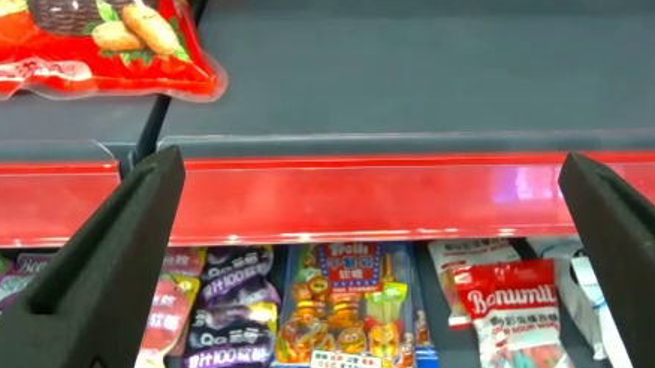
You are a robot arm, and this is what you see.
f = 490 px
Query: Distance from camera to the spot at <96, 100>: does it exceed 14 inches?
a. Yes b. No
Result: b
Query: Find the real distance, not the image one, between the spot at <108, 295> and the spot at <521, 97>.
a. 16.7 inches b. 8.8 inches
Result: b
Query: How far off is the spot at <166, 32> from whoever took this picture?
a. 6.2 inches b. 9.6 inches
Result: b
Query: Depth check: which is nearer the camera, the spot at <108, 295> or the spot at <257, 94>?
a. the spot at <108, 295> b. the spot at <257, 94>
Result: a
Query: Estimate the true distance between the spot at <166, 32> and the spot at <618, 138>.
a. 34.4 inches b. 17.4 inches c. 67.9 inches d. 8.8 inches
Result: d
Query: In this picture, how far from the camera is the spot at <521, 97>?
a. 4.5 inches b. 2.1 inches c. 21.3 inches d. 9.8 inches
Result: d
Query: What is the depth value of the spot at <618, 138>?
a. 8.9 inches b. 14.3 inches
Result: a
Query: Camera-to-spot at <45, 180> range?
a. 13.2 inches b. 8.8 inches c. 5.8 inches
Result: b
